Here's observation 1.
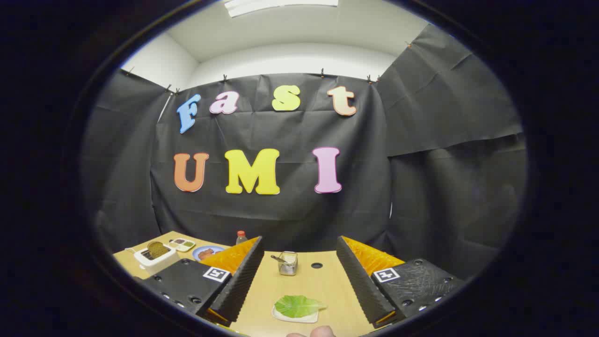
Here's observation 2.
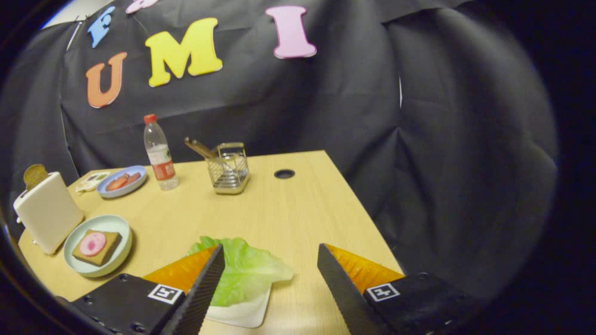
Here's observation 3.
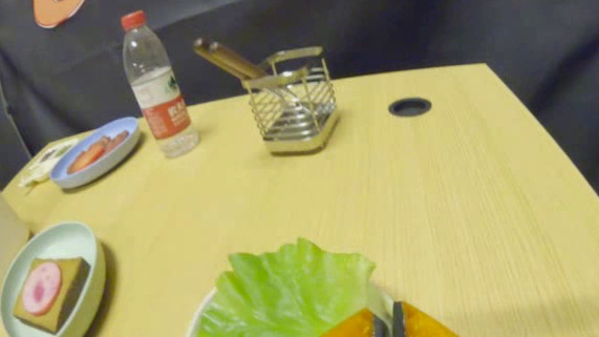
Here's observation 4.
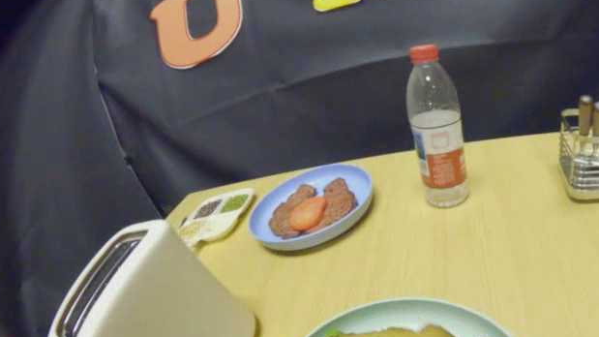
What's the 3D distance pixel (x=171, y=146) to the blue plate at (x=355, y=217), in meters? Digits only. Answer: 0.725
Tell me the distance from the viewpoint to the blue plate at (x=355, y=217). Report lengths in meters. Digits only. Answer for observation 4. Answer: 0.413
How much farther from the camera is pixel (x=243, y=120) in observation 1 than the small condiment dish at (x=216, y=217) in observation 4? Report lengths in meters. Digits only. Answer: 0.317
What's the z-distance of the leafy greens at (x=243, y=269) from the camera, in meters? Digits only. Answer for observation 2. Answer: 0.201
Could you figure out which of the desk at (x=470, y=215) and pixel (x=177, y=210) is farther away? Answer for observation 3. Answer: pixel (x=177, y=210)
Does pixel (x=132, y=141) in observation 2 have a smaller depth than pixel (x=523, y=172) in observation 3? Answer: no
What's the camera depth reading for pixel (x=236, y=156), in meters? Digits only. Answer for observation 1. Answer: 0.904
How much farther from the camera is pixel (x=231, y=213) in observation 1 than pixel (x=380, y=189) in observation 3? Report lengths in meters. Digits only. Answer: 0.567
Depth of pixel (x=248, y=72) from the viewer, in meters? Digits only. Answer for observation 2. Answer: 0.638
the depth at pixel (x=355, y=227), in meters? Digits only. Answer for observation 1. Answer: 0.879
